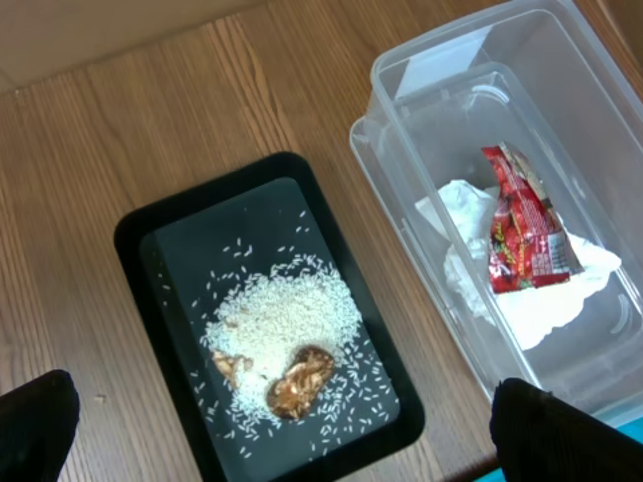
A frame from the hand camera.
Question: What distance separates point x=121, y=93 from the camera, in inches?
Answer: 17.0

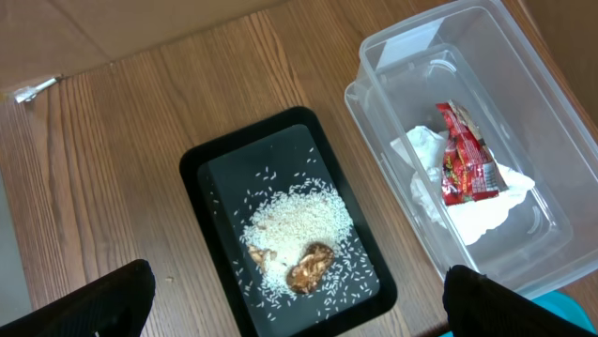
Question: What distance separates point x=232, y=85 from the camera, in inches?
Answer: 17.4

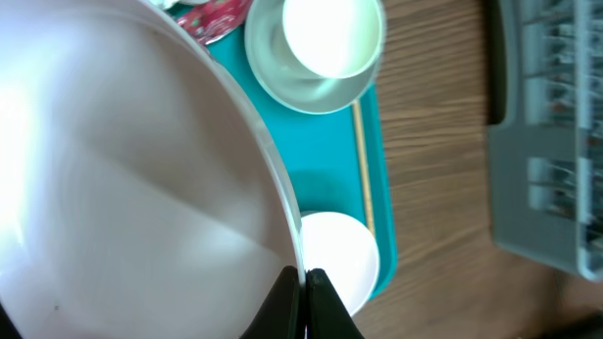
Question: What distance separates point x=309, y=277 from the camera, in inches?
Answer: 3.3

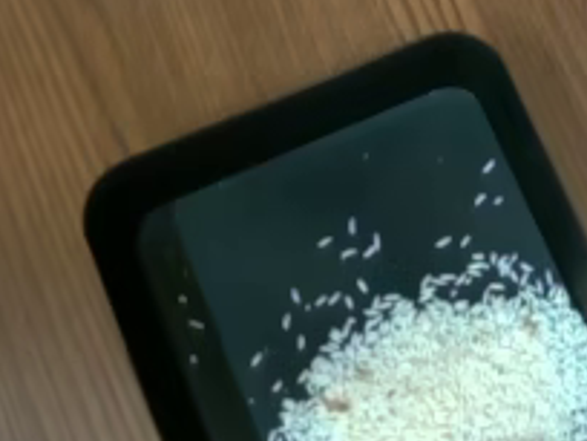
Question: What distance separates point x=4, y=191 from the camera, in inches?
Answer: 17.6

